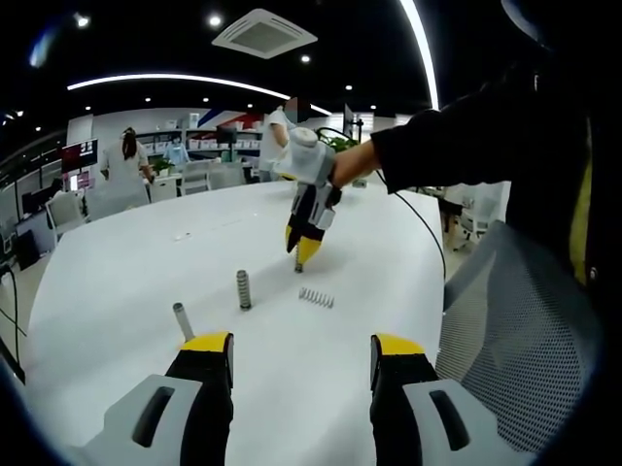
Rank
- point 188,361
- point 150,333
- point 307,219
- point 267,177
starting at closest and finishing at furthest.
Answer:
point 188,361, point 150,333, point 307,219, point 267,177

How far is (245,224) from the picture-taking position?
582 mm

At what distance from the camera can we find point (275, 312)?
10.33 inches

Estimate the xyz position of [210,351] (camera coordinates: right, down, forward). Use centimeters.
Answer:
(-4.6, 5.3, 8.2)

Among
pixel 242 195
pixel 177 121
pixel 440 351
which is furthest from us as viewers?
pixel 177 121

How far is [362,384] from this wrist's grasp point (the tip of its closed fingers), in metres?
0.11

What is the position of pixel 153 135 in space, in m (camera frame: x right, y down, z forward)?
(-3.744, -2.607, 3.479)

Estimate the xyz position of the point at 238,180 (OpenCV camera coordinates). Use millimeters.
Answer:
(-938, -859, 2665)

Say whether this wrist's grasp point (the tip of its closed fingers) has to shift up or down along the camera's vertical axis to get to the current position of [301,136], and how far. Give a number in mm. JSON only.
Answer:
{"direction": "up", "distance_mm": 194}

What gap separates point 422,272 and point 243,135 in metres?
6.08

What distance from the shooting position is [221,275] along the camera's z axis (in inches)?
13.02

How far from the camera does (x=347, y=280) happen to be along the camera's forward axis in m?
0.35

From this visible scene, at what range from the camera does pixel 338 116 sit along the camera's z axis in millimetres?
5167

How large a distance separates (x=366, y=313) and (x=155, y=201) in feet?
9.54

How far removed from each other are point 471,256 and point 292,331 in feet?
1.11

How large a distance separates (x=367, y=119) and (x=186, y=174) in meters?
4.81

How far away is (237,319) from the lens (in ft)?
0.79

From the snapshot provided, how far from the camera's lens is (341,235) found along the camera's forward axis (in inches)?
21.39

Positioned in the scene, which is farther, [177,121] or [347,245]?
[177,121]

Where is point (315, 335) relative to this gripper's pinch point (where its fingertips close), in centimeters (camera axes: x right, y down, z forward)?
(0.8, 5.4, 11.3)

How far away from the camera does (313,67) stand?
295.8 cm

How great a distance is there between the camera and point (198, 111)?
4.23 m

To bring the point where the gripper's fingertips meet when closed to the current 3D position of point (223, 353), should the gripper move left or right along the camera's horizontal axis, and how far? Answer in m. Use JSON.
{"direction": "left", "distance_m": 0.043}

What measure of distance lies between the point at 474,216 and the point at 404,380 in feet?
10.12

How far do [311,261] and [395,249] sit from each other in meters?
0.23

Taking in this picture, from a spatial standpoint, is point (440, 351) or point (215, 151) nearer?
point (440, 351)

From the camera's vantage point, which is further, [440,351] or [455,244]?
[455,244]
